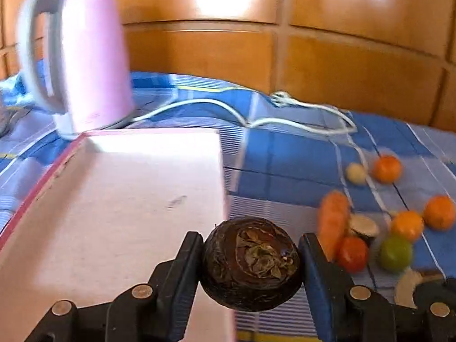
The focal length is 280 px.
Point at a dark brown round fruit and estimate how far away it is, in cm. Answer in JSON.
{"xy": [251, 264], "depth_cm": 9.6}
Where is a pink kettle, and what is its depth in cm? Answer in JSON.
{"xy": [86, 55], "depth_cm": 31.6}
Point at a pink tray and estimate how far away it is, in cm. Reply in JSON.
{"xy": [108, 235], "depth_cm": 21.3}
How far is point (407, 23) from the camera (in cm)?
45.2
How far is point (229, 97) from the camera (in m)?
0.524
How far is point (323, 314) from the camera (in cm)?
7.3
